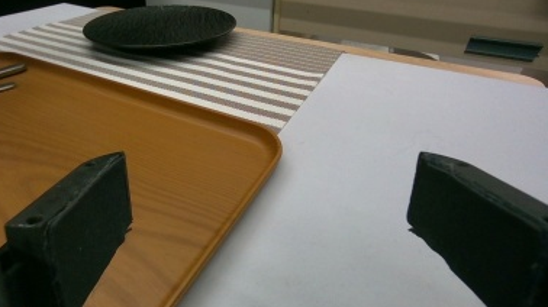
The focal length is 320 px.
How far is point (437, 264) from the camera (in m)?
0.160
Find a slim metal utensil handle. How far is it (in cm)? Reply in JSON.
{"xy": [15, 68], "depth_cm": 33.9}
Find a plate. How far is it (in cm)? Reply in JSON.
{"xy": [147, 28], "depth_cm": 46.2}
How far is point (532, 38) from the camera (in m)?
1.088
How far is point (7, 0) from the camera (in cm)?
104.5
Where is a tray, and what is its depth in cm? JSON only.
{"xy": [15, 136], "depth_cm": 24.3}
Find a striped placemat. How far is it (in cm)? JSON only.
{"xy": [250, 77], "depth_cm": 34.5}
